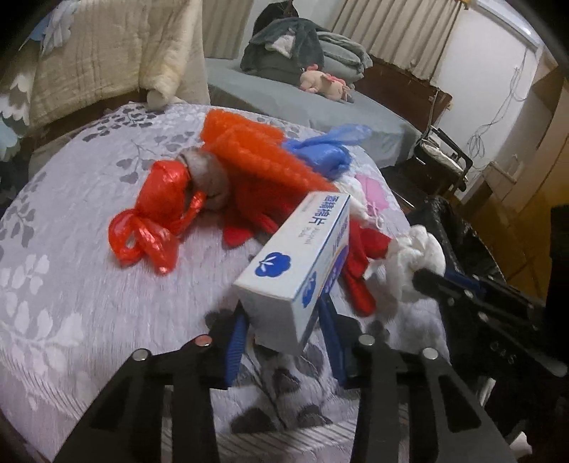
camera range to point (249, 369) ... 121 mm.
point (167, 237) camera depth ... 136 mm.
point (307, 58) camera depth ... 977 mm.
